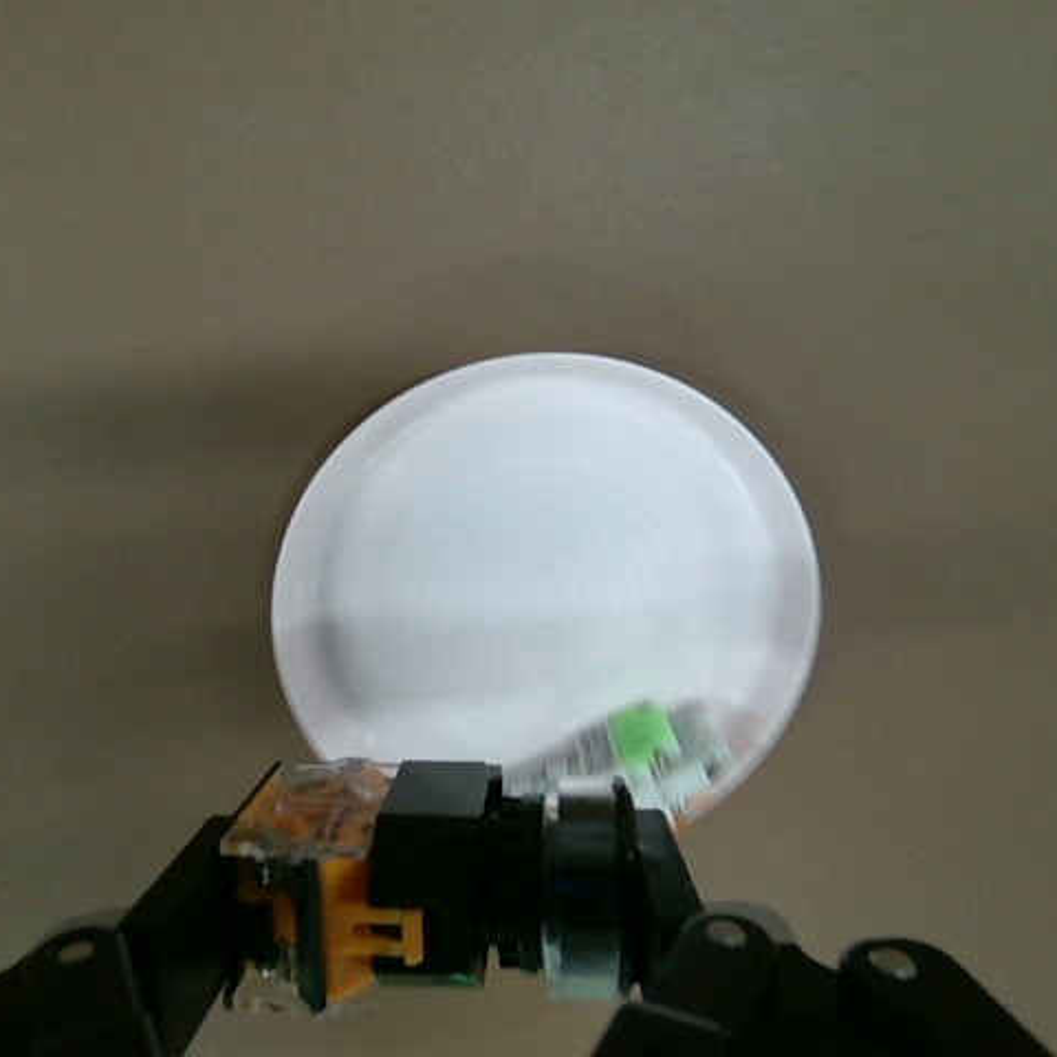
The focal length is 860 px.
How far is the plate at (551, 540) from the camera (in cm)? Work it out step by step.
Actual size: about 17.8 cm
Edges: (287, 533), (817, 605)
Apparent size = sqrt((817 - 287)^2 + (605 - 533)^2) = 535 px
Distance = focal length * actual size / apparent size = 860 * 17.8 / 535 = 28.6 cm
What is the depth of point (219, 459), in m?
0.284
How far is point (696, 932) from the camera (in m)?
0.111
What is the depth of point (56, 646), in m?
0.303
